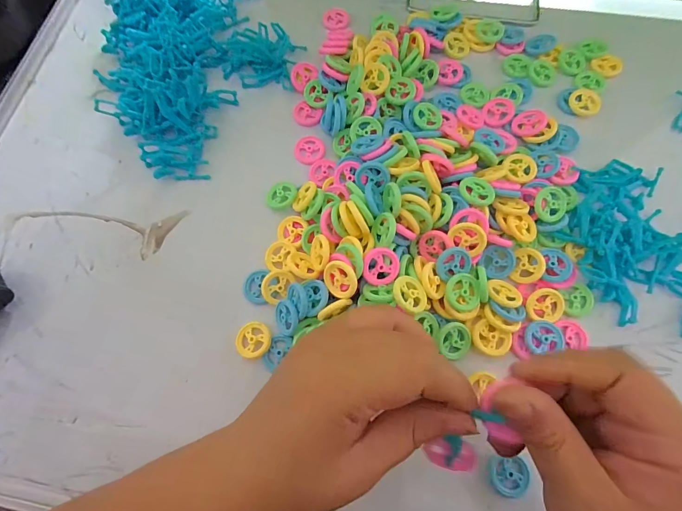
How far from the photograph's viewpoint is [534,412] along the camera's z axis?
145mm

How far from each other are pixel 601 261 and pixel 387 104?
237mm

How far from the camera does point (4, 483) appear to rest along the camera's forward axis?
10.02 inches

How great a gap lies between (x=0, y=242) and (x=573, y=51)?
23.83 inches

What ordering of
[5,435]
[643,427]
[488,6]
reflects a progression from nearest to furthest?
[643,427] → [5,435] → [488,6]

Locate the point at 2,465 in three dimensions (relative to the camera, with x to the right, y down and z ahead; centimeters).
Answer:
(-25.5, 15.9, 26.1)

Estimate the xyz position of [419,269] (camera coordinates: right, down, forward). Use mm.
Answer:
(62, 11, 271)

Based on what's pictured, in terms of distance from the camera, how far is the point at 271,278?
0.29 metres

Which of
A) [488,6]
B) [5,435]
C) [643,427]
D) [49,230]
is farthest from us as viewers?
[488,6]

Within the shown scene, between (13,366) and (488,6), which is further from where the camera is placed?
(488,6)

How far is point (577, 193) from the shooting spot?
31.6 cm

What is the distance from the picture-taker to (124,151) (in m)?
0.35

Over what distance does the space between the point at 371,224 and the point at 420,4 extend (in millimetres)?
298

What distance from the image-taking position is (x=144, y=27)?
35.6cm

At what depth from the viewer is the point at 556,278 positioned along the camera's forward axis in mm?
284

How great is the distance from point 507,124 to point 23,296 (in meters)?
0.47

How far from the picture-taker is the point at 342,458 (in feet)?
0.50

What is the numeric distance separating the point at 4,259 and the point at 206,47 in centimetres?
28.5

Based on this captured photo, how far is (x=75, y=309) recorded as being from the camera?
299 mm

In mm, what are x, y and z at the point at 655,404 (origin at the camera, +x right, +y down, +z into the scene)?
(127, 60, 139)

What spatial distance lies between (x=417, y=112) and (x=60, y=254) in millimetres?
354

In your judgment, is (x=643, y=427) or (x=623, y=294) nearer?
(x=643, y=427)
